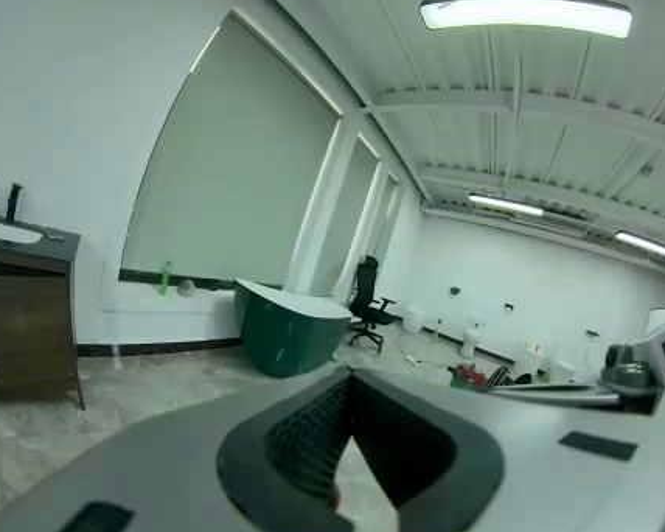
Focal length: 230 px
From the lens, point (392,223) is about 3.87 m away.
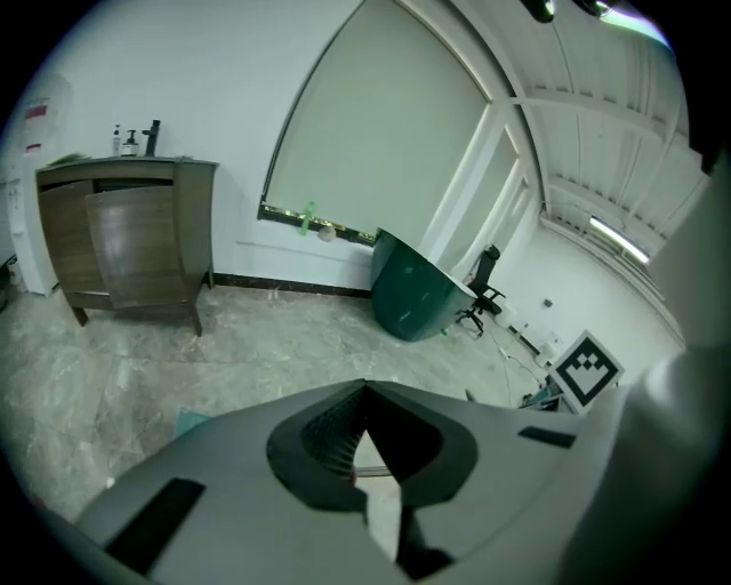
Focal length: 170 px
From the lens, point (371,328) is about 1.33 m away.
